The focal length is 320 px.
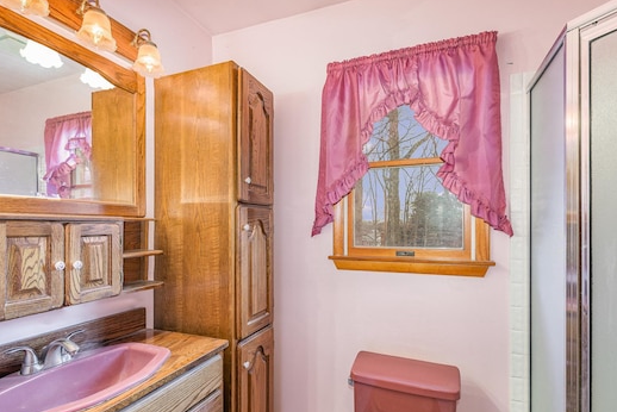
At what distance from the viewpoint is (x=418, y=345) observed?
1.65 metres

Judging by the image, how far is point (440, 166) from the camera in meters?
1.68

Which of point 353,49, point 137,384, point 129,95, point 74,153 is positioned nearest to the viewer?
point 137,384

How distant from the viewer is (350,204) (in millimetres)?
1833

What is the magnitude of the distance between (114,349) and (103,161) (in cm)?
82

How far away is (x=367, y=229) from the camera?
1.81 meters

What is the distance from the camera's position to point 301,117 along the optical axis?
1958 millimetres

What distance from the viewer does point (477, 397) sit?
1539 millimetres

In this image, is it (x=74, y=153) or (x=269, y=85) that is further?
(x=269, y=85)

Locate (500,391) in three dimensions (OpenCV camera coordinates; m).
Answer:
(0.95, 0.91, 1.51)

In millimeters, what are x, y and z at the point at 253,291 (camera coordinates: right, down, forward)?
(-289, 447, 1615)

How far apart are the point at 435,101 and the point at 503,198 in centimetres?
58

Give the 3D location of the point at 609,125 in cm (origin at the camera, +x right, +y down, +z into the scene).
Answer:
(88, -23, 95)

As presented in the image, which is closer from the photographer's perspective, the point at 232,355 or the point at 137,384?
the point at 137,384

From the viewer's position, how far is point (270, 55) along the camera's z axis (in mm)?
2065

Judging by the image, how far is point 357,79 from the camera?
1797mm

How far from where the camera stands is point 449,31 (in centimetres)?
170

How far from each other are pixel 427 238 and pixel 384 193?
13.3 inches

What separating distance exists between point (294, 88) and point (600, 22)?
140cm

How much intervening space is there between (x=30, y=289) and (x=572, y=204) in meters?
1.77

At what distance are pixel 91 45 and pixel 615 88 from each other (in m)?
1.91

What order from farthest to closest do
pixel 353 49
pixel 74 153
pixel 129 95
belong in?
1. pixel 353 49
2. pixel 129 95
3. pixel 74 153

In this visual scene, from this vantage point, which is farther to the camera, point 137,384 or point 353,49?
point 353,49
